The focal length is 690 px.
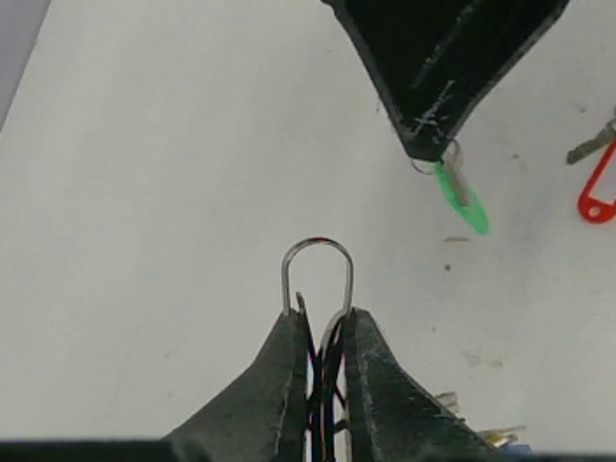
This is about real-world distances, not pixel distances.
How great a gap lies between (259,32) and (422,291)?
0.780ft

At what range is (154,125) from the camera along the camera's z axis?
543 mm

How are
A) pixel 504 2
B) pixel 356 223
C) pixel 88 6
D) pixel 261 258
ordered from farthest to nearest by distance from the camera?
1. pixel 88 6
2. pixel 261 258
3. pixel 356 223
4. pixel 504 2

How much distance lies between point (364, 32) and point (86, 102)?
45.3 centimetres

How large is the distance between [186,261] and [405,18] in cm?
32.5

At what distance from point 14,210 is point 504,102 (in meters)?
0.435

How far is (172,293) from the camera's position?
48.9 centimetres

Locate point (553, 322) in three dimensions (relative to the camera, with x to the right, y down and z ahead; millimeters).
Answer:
(126, 47, 345)

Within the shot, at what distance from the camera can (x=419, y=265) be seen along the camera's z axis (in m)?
0.394

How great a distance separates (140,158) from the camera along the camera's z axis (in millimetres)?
541

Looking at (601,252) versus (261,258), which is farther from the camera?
(261,258)

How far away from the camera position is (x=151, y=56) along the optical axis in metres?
0.564

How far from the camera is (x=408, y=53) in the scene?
8.14 inches

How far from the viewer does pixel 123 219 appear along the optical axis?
53.4 cm

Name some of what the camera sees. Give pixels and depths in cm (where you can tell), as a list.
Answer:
- red key [613,174]: 34.6 cm
- green key [464,200]
- keyring [321,263]

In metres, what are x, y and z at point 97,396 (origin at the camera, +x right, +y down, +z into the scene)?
(-0.153, 0.121, 0.503)

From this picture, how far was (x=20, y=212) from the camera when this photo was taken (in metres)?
0.607

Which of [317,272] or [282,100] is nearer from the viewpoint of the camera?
[317,272]
